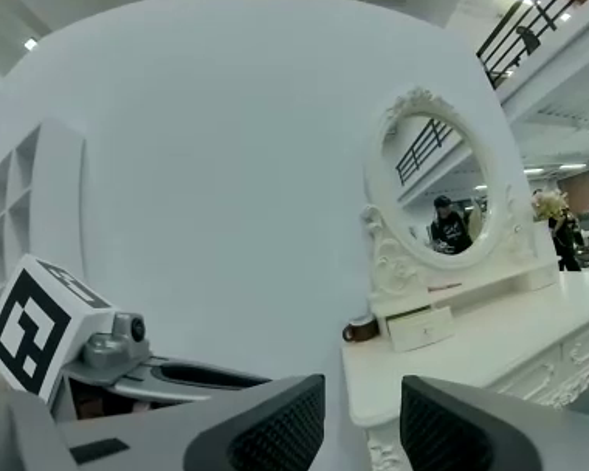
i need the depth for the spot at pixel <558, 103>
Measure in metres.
~1.598 metres

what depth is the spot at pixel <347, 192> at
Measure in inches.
~31.3 inches

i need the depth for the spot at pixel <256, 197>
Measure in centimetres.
~83.6 centimetres

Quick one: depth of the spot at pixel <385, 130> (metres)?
~0.758 metres

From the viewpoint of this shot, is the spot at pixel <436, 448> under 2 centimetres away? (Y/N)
N

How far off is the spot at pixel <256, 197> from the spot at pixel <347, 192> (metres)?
~0.316 metres

